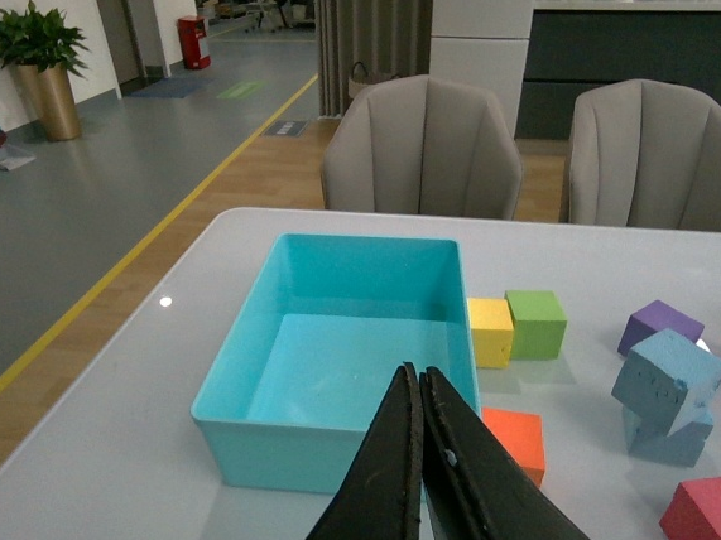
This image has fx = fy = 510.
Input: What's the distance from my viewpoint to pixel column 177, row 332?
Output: It's roughly 673 mm from the lens.
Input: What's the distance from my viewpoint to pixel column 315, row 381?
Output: It's roughly 585 mm from the lens.
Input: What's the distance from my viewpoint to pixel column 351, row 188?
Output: It's roughly 1030 mm from the lens.
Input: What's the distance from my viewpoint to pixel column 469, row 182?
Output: It's roughly 1022 mm from the lens.
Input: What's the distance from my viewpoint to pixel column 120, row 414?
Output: It's roughly 551 mm from the lens.
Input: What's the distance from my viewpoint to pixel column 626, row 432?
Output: It's roughly 506 mm from the lens.
